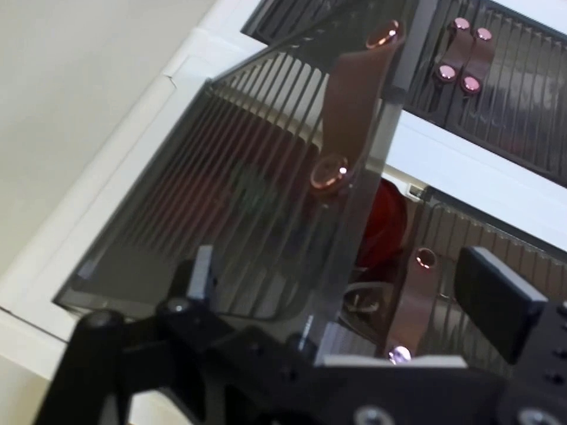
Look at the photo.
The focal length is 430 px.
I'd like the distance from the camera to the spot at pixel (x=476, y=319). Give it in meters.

about 0.152 meters

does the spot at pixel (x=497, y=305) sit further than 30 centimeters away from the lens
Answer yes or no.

no

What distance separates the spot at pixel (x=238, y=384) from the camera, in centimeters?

about 8.8 centimeters

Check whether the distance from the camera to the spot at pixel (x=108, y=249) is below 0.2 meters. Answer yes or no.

no

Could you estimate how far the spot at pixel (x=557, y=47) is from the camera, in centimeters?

about 48.3 centimeters

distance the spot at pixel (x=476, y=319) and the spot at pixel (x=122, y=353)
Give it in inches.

about 4.6 inches

